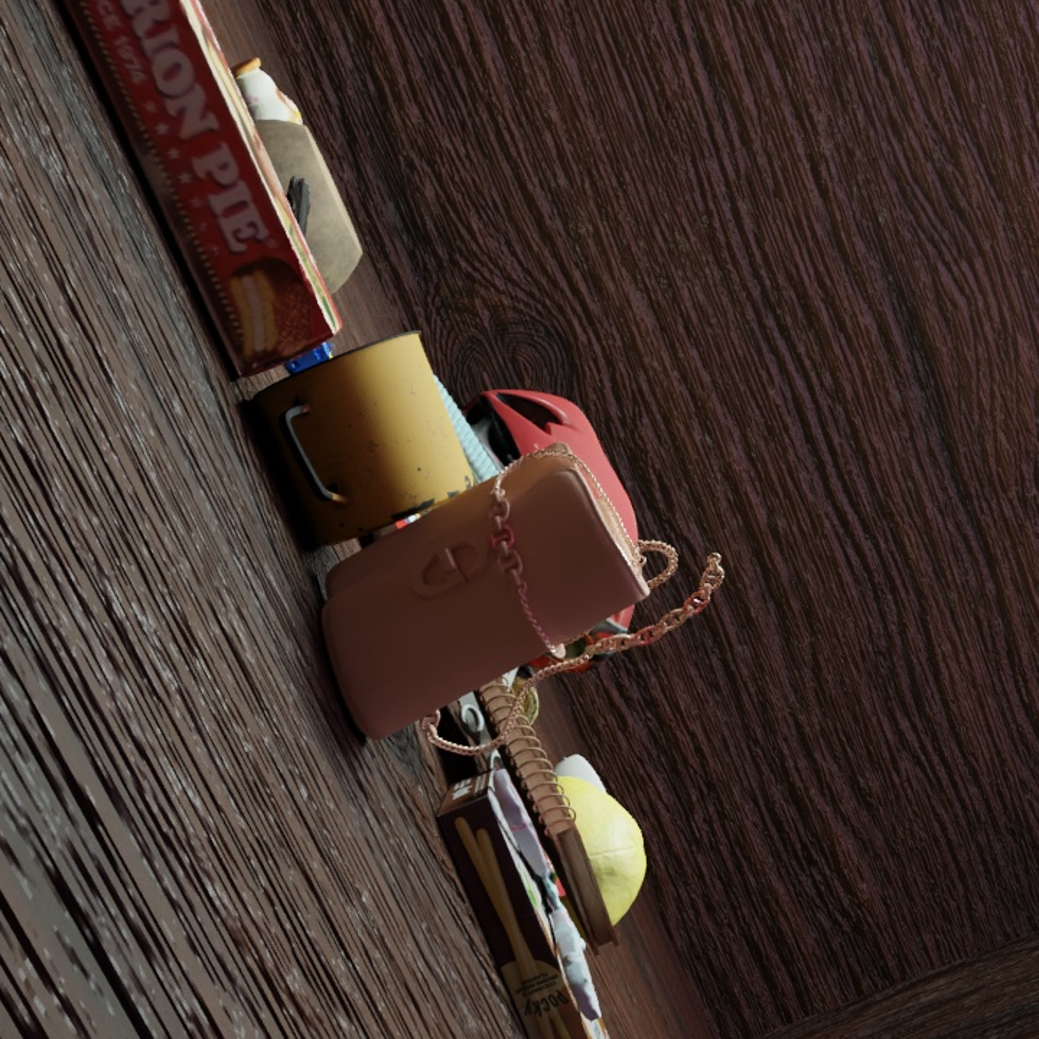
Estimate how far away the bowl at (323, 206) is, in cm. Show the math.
Edges: (276, 120), (347, 281)
Real span ~ 14.9 cm
Span in pixels = sqrt((347 - 276)**2 + (281 - 120)**2) = 176 px
Focal length ~ 1320 px
Depth = focal length * real span / span in pixels = 1320 * 14.9 / 176 = 111.8 cm
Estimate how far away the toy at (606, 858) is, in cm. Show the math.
Edges: (563, 774), (617, 924)
Real span ~ 13.3 cm
Span in pixels = sqrt((617 - 563)**2 + (924 - 774)**2) = 159 px
Depth = focal length * real span / span in pixels = 1320 * 13.3 / 159 = 110.4 cm
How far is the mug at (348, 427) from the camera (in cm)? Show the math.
Edges: (275, 478), (446, 406)
Real span ~ 10.2 cm
Span in pixels = sqrt((446 - 275)**2 + (478 - 406)**2) = 186 px
Depth = focal length * real span / span in pixels = 1320 * 10.2 / 186 = 72.4 cm
